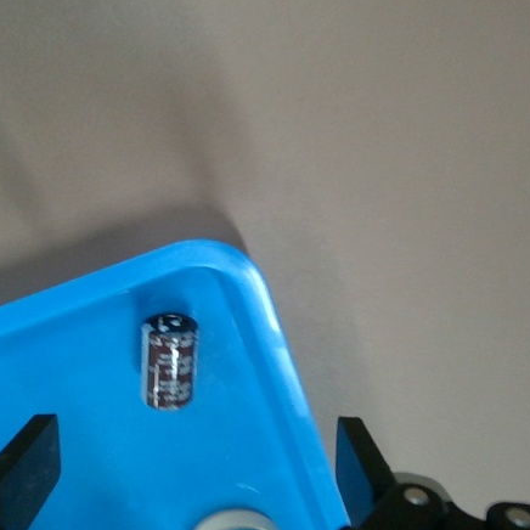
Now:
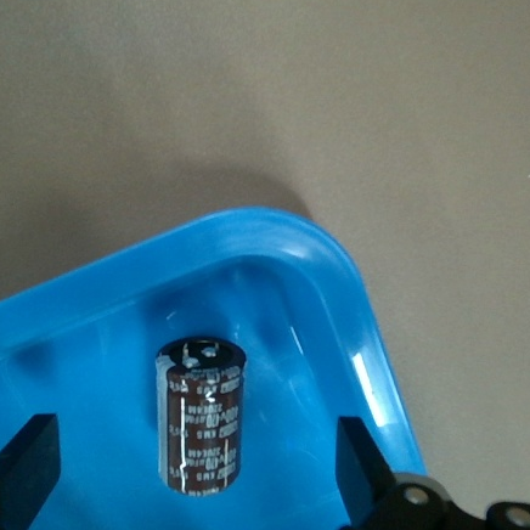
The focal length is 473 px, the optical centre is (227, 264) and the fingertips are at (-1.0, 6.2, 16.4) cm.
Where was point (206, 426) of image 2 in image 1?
[171, 367]
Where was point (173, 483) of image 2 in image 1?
[149, 401]
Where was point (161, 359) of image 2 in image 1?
[145, 325]
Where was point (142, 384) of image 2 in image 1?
[132, 340]
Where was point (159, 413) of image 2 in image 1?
[143, 358]
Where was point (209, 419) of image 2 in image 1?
[173, 363]
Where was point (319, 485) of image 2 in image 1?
[248, 414]
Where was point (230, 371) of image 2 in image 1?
[187, 334]
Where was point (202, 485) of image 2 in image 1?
[168, 403]
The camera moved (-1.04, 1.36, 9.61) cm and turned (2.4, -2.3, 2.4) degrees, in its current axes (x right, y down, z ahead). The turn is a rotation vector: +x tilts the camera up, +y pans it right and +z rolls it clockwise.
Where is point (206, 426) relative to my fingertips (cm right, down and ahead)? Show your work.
In image 1: (171, 367)
Lens distortion: small
Corrected for the turn = (171, 367) rotated by (-2.4, 2.3, -2.4) degrees = (194, 389)
Parallax in y = 389 − 426 = -37 px
Pixels from centre = 389 − 264 = 125 px
Depth = (focal length × move down − pixels from centre × move ahead) / parallax = (473 × 1.36 − 125 × 9.61) / (-37) = (643.28 − 1201.25) / (-37) = -557.97 / (-37) = 15.1 cm
Right of the camera = (x − centre x) × depth / focal length = (206 − 227) × 15.1 / 473 = -0.7 cm
Down from the camera = (y − centre y) × depth / focal length = (426 − 264) × 15.1 / 473 = 5.2 cm
Offset = (right, down, depth) − fingertips = (-0.7, 5.2, 15.1) − (-1.0, 6.2, 16.4) = (0.3, -1.0, -1.3) cm
If I closed now, would that point be between the fingertips? maybe
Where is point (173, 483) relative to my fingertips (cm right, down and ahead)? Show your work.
In image 1: (149, 401)
Lens distortion: small
Corrected for the turn = (149, 401) rotated by (-2.4, 2.3, -2.4) degrees = (174, 425)
Parallax in y = 425 − 483 = -58 px
Pixels from centre = 425 − 264 = 161 px
Depth = (focal length × move down − pixels from centre × move ahead) / parallax = (473 × 1.36 − 161 × 9.61) / (-58) = (643.28 − 1547.21) / (-58) = -903.93 / (-58) = 15.6 cm
Right of the camera = (x − centre x) × depth / focal length = (173 − 227) × 15.6 / 473 = -1.8 cm
Down from the camera = (y − centre y) × depth / focal length = (483 − 264) × 15.6 / 473 = 7.2 cm
Offset = (right, down, depth) − fingertips = (-1.8, 7.2, 15.6) − (-1.0, 6.2, 16.4) = (-0.8, 1.0, -0.8) cm
If I closed now, would that point be between the fingertips? yes
